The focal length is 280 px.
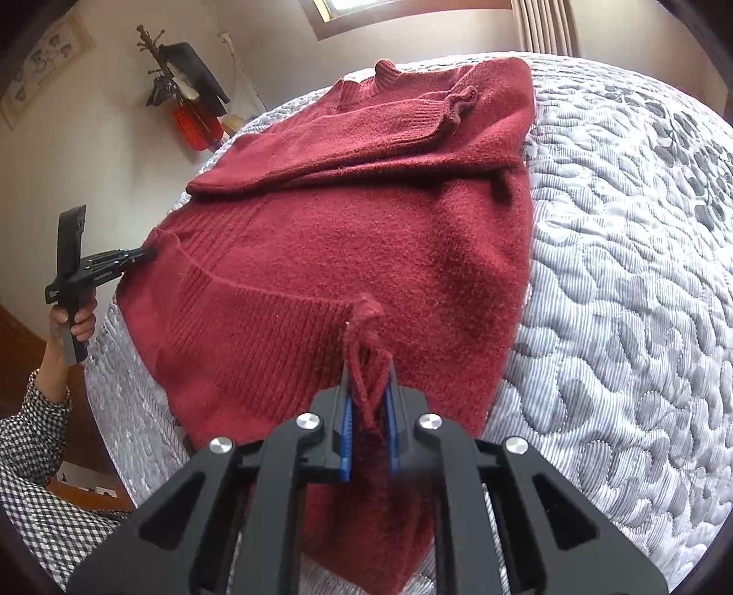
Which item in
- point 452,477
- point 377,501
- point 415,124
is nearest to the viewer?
point 452,477

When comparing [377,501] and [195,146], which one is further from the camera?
[195,146]

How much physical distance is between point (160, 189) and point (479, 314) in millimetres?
2503

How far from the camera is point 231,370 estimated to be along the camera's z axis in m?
0.168

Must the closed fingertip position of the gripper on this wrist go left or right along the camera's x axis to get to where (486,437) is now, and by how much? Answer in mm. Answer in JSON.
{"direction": "right", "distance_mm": 51}

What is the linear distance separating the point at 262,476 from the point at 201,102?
228.1 cm

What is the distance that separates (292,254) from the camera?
20.1 cm

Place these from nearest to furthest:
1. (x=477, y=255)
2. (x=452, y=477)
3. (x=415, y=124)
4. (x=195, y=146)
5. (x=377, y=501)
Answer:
1. (x=452, y=477)
2. (x=377, y=501)
3. (x=477, y=255)
4. (x=415, y=124)
5. (x=195, y=146)

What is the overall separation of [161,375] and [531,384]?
280 millimetres

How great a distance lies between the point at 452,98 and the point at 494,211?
117mm

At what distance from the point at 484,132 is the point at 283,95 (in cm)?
262.9

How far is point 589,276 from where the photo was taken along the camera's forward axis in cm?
11.5

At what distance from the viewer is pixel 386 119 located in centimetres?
24.5

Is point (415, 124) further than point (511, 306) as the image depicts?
Yes

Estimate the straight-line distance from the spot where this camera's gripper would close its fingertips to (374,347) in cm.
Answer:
1.5

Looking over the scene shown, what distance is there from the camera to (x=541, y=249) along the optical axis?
135 mm

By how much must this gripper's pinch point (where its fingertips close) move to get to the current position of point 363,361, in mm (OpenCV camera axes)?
(-4, -8, 1)

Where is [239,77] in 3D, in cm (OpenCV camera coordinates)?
(-117.0, -201.1, 172.8)

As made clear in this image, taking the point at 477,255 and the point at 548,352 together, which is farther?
the point at 477,255

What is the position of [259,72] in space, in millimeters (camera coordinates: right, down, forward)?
(-974, -2034, 1745)

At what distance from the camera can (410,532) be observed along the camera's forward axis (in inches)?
3.41

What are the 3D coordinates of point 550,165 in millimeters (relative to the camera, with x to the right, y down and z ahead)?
(134, -100, 159)

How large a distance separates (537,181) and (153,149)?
2.465 m

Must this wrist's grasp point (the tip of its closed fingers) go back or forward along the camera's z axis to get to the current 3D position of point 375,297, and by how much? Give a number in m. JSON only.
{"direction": "forward", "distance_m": 0.023}

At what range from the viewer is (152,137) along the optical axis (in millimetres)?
1401

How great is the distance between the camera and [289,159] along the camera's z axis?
0.284 meters

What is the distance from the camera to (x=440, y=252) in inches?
5.80
